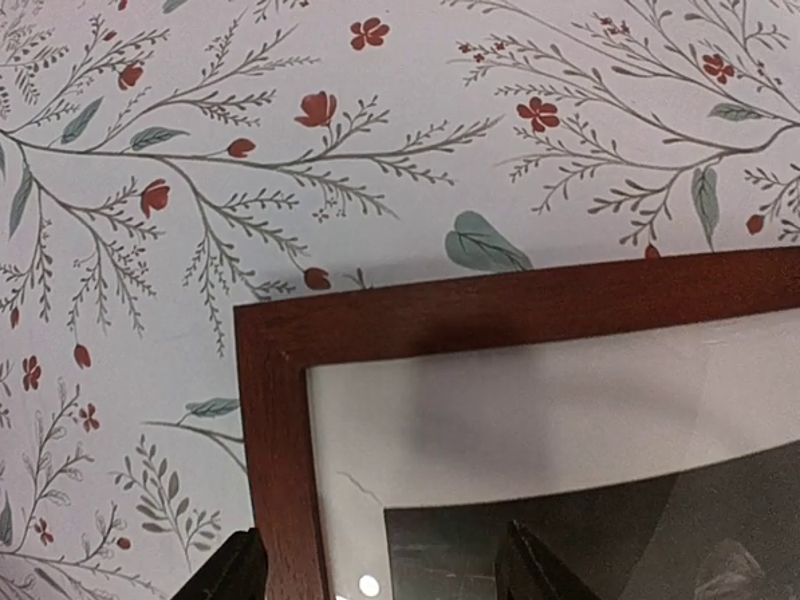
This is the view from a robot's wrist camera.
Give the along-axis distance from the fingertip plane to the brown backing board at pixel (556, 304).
Looks like 5.3 centimeters.

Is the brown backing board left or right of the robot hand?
Right, as far as I can tell.

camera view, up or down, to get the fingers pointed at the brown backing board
Move the hand up.

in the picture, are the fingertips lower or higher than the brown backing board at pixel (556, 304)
The fingertips are lower in the picture.

